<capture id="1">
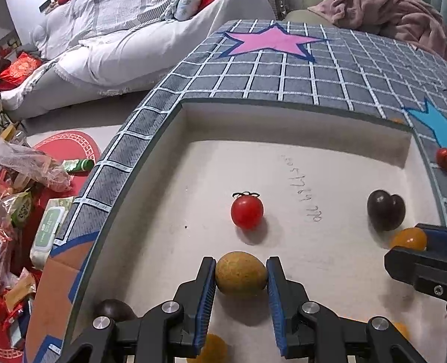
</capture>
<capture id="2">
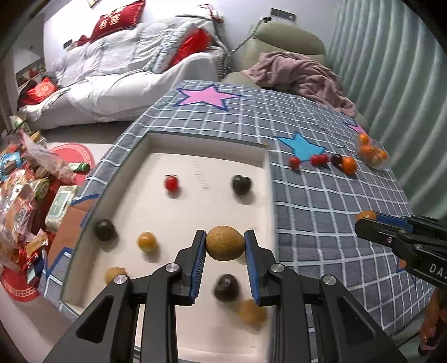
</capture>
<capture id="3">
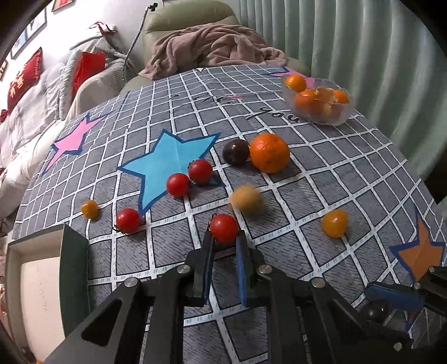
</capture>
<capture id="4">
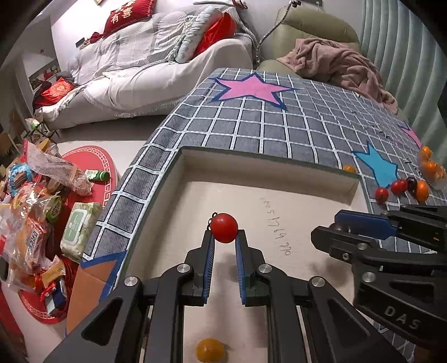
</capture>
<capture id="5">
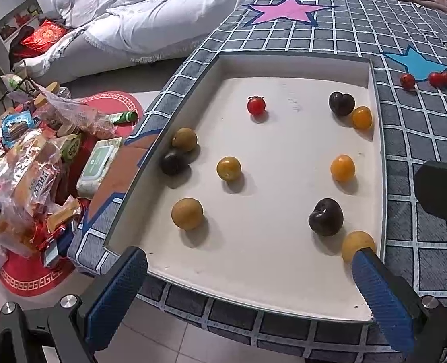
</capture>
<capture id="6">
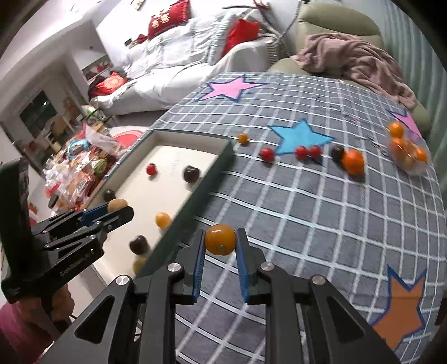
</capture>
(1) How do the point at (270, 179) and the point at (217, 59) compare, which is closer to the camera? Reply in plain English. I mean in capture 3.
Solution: That's the point at (270, 179).
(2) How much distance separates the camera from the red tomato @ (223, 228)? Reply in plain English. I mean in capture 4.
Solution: 4.4 inches.
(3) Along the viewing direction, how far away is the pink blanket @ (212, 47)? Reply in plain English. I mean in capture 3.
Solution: Estimated at 24.0 inches.
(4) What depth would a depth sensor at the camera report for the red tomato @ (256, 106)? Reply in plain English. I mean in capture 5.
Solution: About 10.1 inches.
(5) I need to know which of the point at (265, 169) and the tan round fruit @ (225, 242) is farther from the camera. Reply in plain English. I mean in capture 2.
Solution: The farther one is the point at (265, 169).
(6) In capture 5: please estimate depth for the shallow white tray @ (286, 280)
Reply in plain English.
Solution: I'd estimate 6.6 inches.
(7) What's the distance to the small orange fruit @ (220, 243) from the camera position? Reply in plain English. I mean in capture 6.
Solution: Roughly 4.2 inches from the viewpoint.
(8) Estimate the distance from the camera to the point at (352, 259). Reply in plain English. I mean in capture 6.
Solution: Looks like 5.8 inches.
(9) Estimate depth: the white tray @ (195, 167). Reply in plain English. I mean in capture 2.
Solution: The depth is 10.4 inches.
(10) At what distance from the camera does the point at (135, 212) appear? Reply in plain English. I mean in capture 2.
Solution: 7.8 inches from the camera.
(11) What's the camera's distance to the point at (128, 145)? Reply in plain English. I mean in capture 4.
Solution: Depth: 43.0 inches.
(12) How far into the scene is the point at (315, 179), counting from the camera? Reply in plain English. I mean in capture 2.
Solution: 11.0 inches from the camera.
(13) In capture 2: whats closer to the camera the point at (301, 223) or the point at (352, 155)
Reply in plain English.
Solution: Going with the point at (301, 223).
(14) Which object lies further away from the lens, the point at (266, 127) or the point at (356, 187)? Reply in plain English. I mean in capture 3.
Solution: The point at (266, 127) is the more distant one.
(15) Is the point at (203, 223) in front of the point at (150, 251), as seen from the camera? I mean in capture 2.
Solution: nope
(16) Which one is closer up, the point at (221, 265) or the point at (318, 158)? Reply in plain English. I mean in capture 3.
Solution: the point at (221, 265)
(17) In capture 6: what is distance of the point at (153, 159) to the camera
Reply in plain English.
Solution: Its depth is about 13.4 inches.
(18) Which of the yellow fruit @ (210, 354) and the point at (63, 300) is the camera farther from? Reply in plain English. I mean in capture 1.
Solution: The point at (63, 300) is the farther one.
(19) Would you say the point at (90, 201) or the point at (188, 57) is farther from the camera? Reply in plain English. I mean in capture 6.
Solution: Probably the point at (188, 57).
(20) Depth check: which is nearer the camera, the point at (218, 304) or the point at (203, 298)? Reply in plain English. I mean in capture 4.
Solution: I'd say the point at (203, 298).
